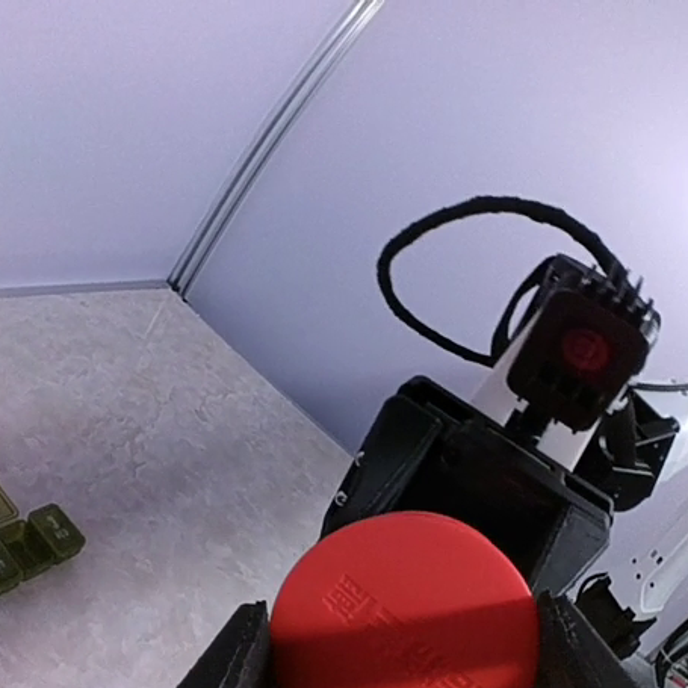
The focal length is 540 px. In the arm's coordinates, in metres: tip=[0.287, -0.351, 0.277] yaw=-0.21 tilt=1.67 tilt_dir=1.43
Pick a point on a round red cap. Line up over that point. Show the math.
Round red cap: at (405, 620)
Spot straight below the gripper: (402, 628)
Offset right in the image ~ -0.006 m
Offset up in the image ~ -0.009 m
Image right, in the arm's axes = (cos(yaw), sin(yaw)) = (cos(-0.21), sin(-0.21)) = (0.978, -0.208)
Image up, in the arm's axes = (-sin(yaw), cos(yaw)) = (0.208, 0.978)
Move = offset right * image right + offset up * image up = -0.006 * (0.978, -0.208) + (-0.009) * (0.208, 0.978) = (-0.008, -0.008) m
New position = tip + move = (0.287, -0.351) + (-0.008, -0.008) = (0.279, -0.359) m
Distance to move = sqrt((-0.008)**2 + (-0.008)**2) = 0.011 m
Lined up before the move (within 0.02 m)? 0.011 < 0.02, so yes
